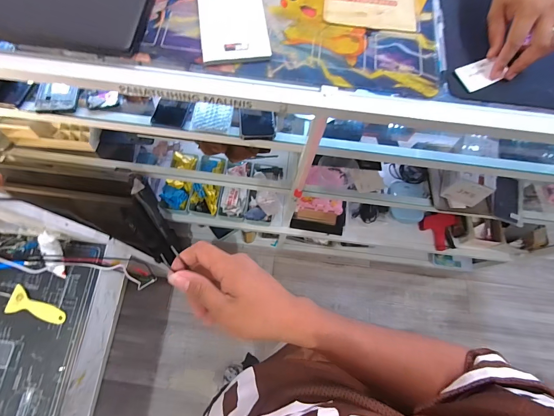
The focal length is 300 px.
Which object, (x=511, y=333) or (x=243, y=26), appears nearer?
(x=243, y=26)

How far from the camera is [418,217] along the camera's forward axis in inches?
46.29

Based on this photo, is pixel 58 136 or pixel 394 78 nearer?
pixel 394 78

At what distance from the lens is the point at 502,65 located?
47.0 cm

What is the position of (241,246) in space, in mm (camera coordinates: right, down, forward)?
(-171, 181, 1429)

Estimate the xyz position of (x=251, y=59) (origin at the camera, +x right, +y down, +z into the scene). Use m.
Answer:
(-0.042, -0.232, 0.472)

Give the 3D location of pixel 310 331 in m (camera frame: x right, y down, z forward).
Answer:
(0.034, 0.127, 0.312)

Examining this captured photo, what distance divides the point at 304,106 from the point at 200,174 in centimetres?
59.7

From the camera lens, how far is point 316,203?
1.159 m

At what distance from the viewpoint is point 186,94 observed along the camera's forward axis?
1.517ft

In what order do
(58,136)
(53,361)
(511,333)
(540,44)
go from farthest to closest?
(511,333), (58,136), (53,361), (540,44)

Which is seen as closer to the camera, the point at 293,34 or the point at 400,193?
the point at 293,34

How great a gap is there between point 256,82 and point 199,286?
0.321 m

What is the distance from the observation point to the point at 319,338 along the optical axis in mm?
313

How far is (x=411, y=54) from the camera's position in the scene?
0.493m

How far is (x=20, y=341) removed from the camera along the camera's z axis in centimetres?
57.8

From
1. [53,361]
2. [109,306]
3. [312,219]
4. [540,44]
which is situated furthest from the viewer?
[312,219]

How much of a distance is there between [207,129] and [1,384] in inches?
25.00

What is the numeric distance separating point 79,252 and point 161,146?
2.295 ft

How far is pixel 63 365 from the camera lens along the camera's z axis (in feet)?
1.874

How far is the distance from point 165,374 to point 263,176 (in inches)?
36.52

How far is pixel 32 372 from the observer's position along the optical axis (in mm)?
562

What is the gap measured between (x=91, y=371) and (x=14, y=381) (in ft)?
0.431
